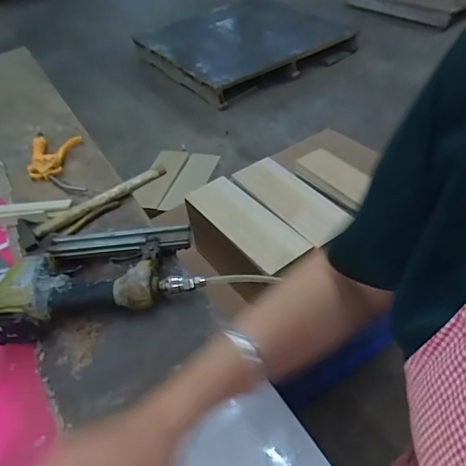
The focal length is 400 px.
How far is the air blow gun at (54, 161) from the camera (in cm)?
73.4
